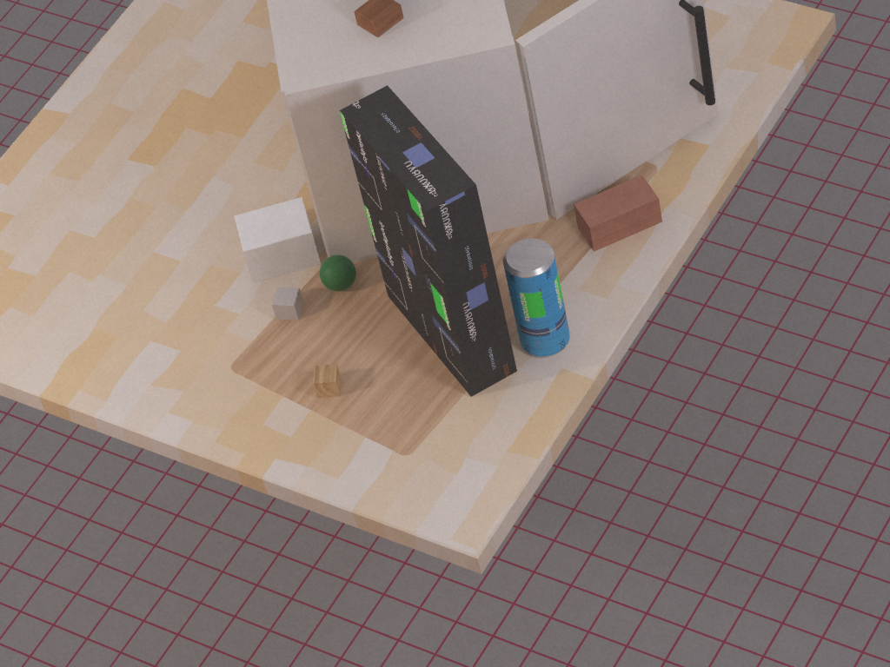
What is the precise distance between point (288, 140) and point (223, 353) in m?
0.319

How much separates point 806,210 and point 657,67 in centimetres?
94.4

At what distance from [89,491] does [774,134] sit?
3.568ft

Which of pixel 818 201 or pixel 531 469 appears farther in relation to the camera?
pixel 818 201

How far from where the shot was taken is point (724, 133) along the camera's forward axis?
3.257 metres

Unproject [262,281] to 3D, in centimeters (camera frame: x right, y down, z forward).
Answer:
(-20.0, -5.7, 322.2)

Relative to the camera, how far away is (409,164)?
114.09 inches

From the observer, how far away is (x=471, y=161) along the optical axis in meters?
3.130

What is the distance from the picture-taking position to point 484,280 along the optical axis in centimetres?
296.0

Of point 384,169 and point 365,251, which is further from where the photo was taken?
point 365,251

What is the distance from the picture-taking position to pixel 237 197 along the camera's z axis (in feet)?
10.869

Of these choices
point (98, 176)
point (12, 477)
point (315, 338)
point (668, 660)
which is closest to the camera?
point (315, 338)

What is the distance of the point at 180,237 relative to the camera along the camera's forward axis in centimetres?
328.6

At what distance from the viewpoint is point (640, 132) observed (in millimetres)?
3209

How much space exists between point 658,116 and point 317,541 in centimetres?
88.4

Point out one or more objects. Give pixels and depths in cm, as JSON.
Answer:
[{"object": "ball", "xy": [337, 273], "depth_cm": 316.4}]

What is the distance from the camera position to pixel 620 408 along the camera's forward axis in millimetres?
3882

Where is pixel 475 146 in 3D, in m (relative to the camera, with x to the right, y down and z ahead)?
(0.033, -0.198, 3.115)
